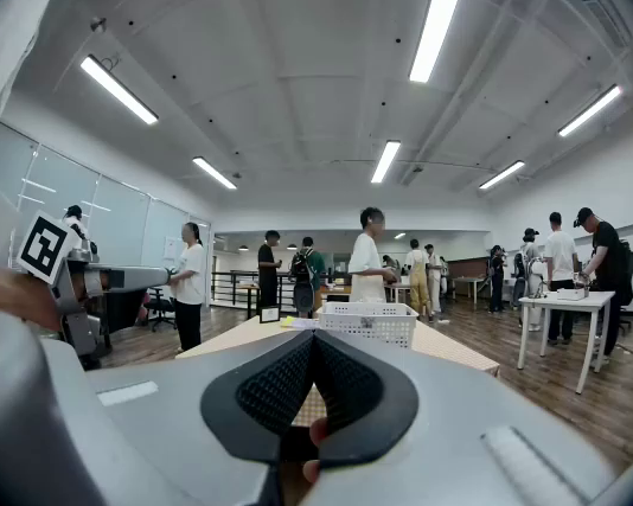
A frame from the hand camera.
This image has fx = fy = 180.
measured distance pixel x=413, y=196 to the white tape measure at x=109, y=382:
no white tape measure visible
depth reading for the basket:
0.56 m
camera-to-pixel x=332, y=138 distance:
3.07 m
